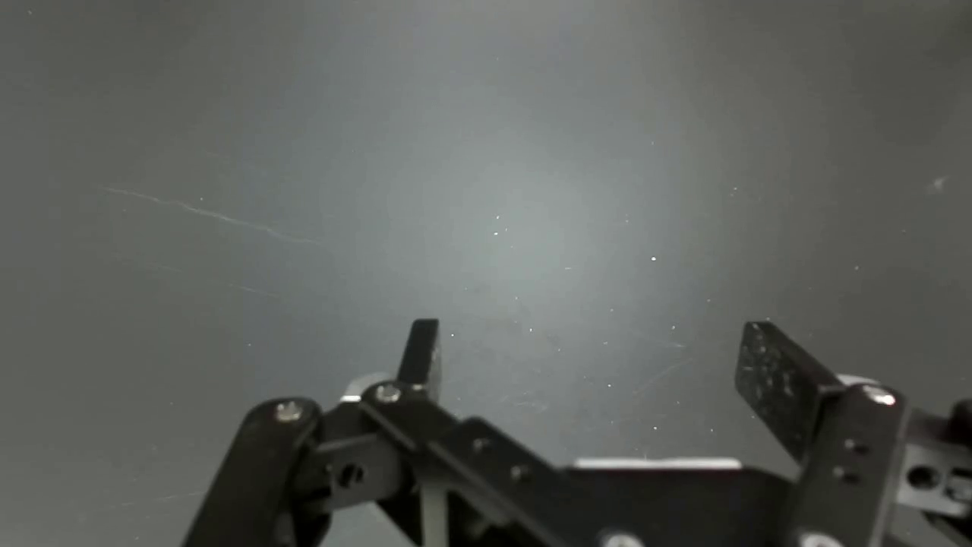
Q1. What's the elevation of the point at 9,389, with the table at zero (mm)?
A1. Measured up from the table, the point at 9,389 is at 16 mm.

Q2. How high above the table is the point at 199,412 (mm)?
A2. Measured up from the table, the point at 199,412 is at 16 mm.

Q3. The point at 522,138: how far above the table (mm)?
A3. Relative to the table, the height of the point at 522,138 is 0 mm.

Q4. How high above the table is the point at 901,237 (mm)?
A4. Relative to the table, the height of the point at 901,237 is 0 mm.

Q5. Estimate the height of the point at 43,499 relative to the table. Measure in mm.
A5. The point at 43,499 is 23 mm above the table.

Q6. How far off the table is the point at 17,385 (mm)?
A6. Measured up from the table, the point at 17,385 is at 16 mm.

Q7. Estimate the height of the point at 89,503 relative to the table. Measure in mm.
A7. Measured up from the table, the point at 89,503 is at 23 mm.

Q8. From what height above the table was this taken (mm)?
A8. The lens's height over the table is 402 mm.

